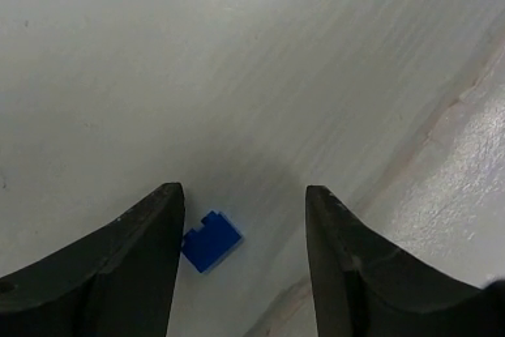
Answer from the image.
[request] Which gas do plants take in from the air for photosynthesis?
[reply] Carbon dioxide
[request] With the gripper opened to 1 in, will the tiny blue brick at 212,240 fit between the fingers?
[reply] yep
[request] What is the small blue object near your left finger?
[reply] It looks like a small toy building brick.
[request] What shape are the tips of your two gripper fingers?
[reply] They are narrow and taper towards blunt tips.
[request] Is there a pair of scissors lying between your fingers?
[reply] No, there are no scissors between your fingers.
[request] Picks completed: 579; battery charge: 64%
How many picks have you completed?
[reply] You have completed 579 picks.
